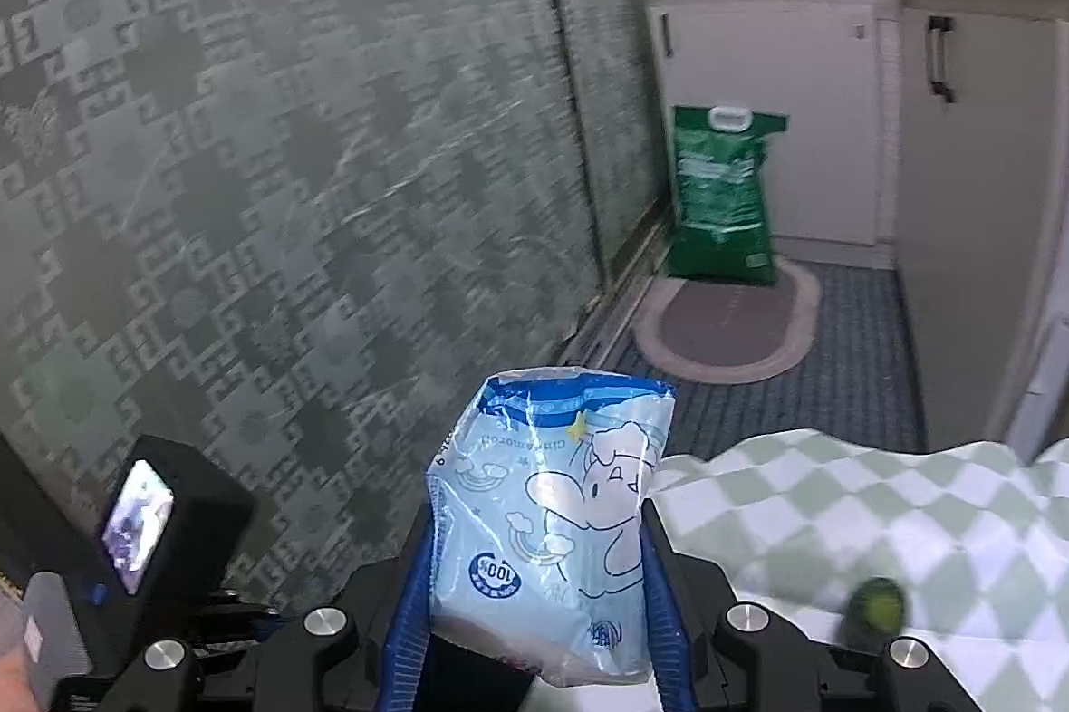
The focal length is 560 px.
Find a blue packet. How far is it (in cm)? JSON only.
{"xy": [551, 539], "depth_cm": 11.0}
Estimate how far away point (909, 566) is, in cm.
18.4
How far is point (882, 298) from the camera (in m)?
1.102
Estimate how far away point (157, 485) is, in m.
0.170
